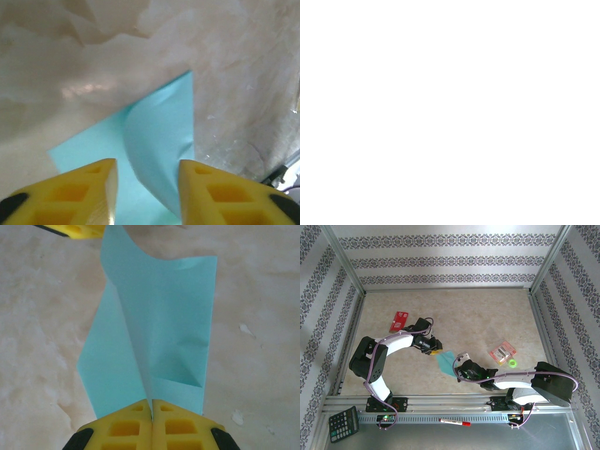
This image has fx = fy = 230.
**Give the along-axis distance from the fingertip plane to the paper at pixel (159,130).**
0.057 metres.

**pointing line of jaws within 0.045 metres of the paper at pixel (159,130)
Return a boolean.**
True

